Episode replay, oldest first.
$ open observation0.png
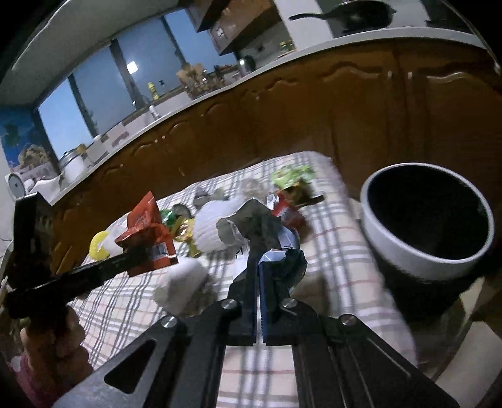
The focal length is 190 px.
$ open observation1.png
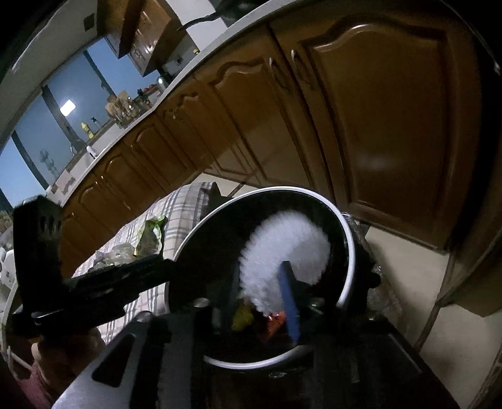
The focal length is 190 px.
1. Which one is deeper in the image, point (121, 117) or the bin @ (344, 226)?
point (121, 117)
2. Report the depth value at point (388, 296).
approximately 31.8 cm
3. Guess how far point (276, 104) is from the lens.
approximately 50.3 cm
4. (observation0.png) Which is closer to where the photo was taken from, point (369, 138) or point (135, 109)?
point (369, 138)
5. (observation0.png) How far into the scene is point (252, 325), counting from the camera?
approximately 7.2 cm
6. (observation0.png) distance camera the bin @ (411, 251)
approximately 12.4 cm
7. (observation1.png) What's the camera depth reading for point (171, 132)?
approximately 132.3 cm
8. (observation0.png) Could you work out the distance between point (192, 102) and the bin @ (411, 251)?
approximately 150.4 cm
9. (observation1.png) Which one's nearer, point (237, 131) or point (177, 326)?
point (177, 326)
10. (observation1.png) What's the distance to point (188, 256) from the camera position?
approximately 23.2 cm
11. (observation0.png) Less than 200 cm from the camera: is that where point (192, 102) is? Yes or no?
yes
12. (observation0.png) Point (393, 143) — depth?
approximately 50.3 cm
